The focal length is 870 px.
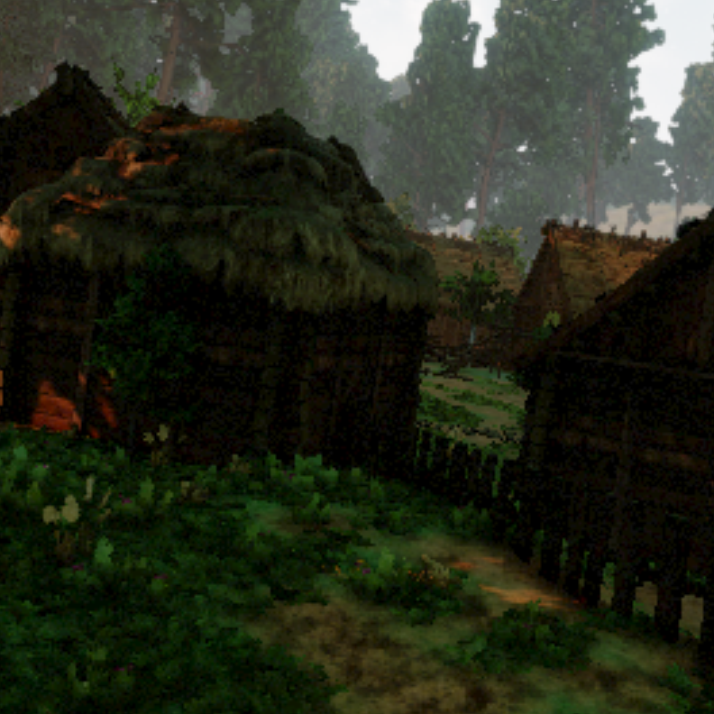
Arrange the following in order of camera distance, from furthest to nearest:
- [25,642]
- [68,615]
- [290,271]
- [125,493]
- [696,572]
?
[696,572] → [290,271] → [125,493] → [68,615] → [25,642]

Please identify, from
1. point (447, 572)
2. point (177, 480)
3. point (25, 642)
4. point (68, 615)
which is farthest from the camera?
point (177, 480)

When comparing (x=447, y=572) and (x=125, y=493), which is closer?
(x=447, y=572)

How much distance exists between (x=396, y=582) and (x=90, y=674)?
3.51m

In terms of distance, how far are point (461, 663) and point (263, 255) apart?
27.8 ft

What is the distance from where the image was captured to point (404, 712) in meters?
6.47

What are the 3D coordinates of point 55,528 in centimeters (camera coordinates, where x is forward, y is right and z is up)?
(928, -307, -175)

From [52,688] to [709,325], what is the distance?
518 inches

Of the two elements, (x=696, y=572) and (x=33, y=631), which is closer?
(x=33, y=631)

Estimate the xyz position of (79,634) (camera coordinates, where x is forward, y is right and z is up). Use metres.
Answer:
(7.24, -2.19, -2.21)

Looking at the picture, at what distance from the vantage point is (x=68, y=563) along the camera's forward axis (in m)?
8.15

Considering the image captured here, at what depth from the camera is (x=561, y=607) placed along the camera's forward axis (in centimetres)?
922

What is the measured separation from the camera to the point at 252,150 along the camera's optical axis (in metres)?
16.3

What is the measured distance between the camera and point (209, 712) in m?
6.19

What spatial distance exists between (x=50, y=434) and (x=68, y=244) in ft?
10.9

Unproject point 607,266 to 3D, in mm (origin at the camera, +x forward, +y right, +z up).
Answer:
(41327, 12343, 4500)

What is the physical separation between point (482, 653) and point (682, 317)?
10.5 m

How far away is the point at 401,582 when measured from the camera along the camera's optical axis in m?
8.73

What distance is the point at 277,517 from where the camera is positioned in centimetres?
1095

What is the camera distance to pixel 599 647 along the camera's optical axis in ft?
26.4

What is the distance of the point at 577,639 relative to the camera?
8.07 m

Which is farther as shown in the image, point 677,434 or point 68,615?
point 677,434

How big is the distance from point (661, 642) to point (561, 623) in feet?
3.38
